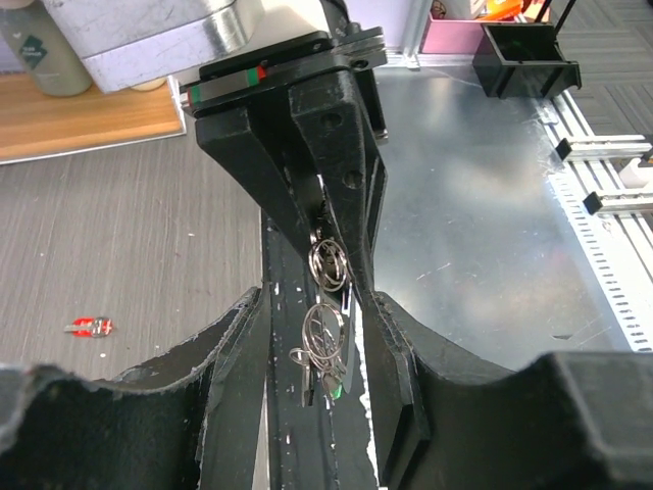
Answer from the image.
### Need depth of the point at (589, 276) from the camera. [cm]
~57 cm

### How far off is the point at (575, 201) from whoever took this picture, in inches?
~25 in

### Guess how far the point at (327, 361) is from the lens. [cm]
~19 cm

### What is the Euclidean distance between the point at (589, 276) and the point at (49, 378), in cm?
~67 cm

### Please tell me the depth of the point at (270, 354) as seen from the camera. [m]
~0.49 m

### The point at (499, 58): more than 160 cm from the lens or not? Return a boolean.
False

